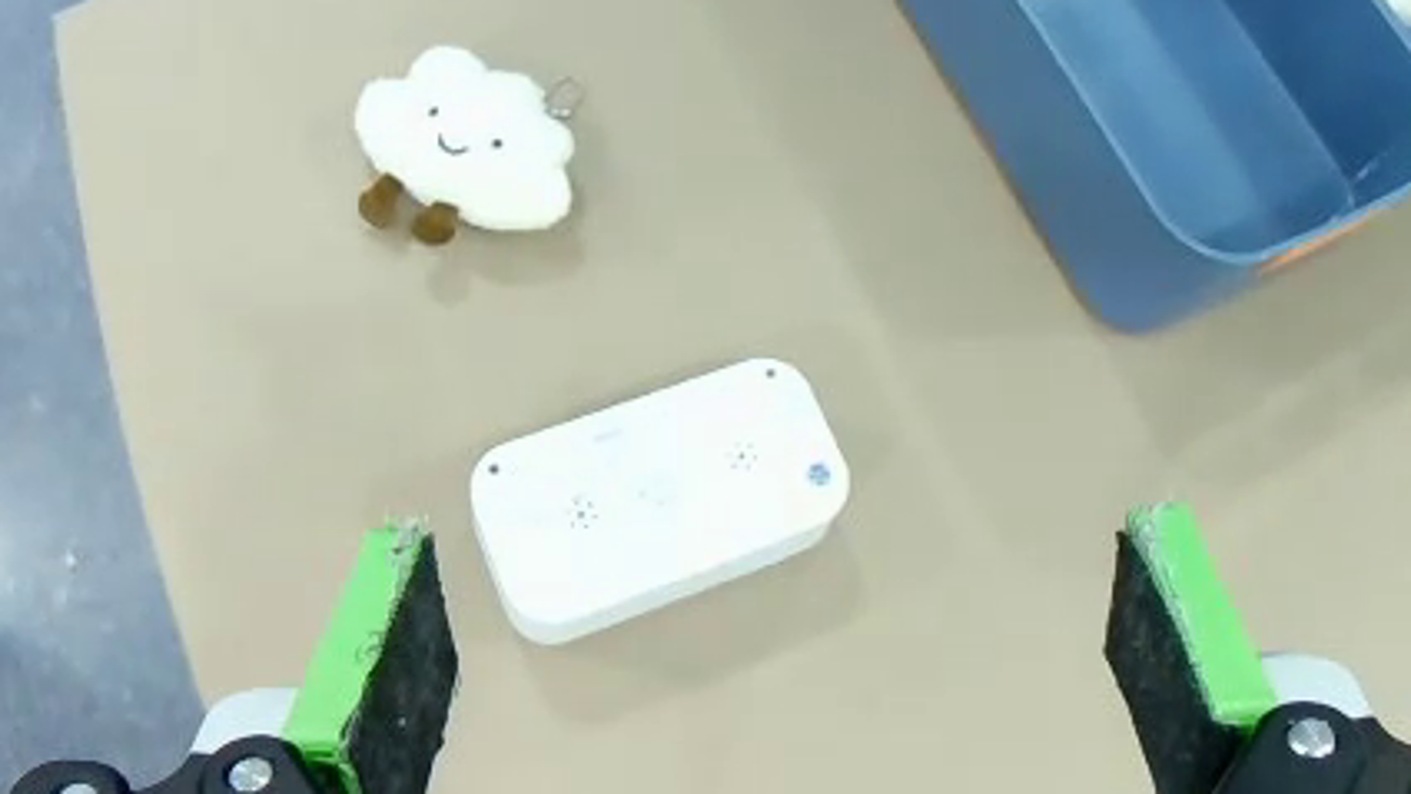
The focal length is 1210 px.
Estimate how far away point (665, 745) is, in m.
0.43
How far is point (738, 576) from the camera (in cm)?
46.9
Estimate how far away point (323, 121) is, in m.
0.54
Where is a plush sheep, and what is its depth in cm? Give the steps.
Location: (463, 141)
Opposite edges: (364, 149), (573, 140)
Size in the image = √((573 - 364)² + (149 - 140)²) = 209 px
True size ≈ 9.2 cm
Depth = focal length · true size / size in the image = 1210 · 9.2 / 209 = 53.3 cm
